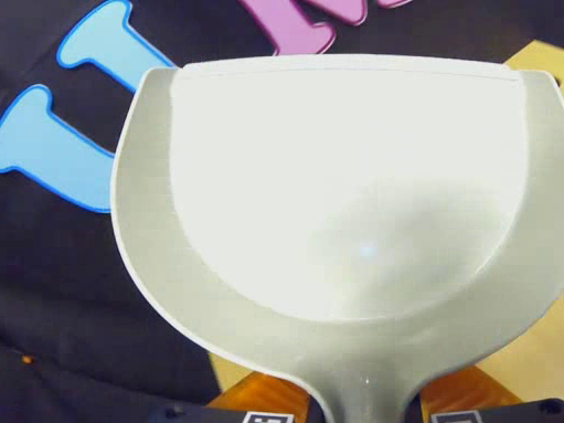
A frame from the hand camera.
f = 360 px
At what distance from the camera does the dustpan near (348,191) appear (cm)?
Approximately 13.9 cm.
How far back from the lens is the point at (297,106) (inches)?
Approximately 5.6 in.
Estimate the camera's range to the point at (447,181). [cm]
Approximately 13.2 cm.
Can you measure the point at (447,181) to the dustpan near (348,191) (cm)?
Approximately 4.2 cm.
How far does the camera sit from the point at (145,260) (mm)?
Approximately 120 mm.
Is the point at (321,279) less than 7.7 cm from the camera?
Nope.
